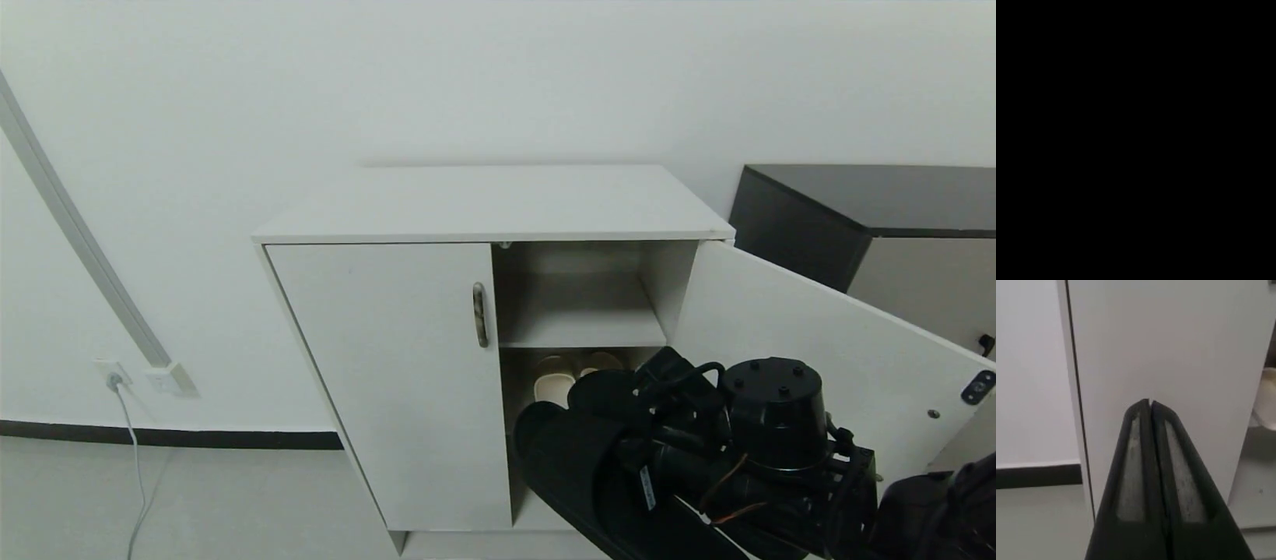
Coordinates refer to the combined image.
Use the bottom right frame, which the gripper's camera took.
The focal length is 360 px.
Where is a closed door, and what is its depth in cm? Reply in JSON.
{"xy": [1166, 326], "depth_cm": 39.7}
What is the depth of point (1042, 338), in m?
0.686
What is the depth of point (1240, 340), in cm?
41.9
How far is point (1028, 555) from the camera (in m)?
0.792
